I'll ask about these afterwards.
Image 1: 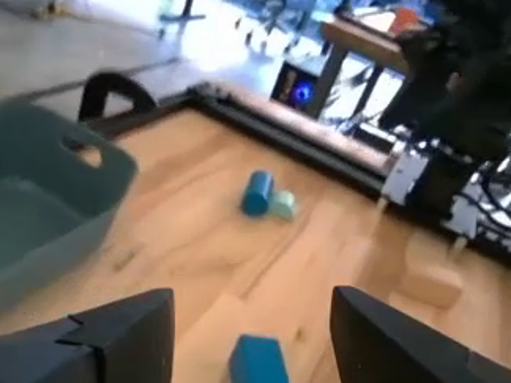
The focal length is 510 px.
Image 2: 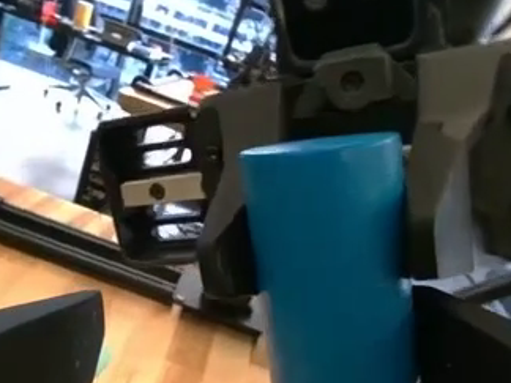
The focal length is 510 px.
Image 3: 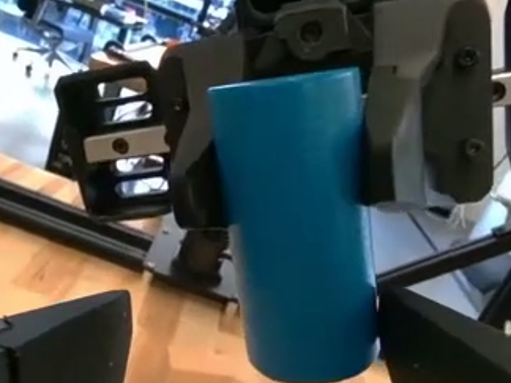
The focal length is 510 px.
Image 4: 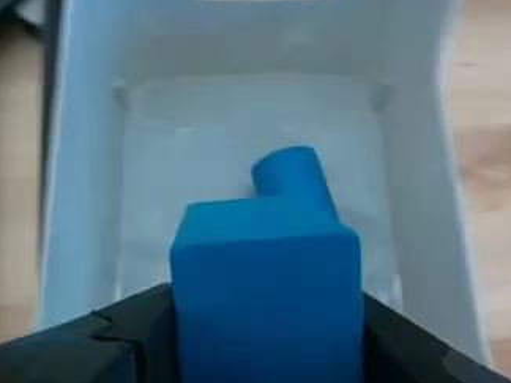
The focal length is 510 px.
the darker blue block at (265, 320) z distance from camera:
3.1 in
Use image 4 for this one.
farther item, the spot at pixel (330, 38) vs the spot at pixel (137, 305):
the spot at pixel (330, 38)
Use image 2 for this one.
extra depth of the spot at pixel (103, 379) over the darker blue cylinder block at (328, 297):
13.8 in
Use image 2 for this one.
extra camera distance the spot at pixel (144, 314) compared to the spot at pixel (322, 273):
18.6 in
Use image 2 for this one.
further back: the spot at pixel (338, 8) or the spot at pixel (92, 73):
the spot at pixel (92, 73)
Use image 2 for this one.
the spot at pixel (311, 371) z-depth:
3.7 in
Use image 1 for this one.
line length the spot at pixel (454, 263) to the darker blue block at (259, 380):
15.1 in
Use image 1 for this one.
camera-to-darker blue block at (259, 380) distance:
12.8 in
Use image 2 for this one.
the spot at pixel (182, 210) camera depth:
7.5 in
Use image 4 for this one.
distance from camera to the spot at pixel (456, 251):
7.3 in
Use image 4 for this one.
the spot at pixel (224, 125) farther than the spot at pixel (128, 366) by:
7.4 in
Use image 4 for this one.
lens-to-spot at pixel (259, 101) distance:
10.0 in
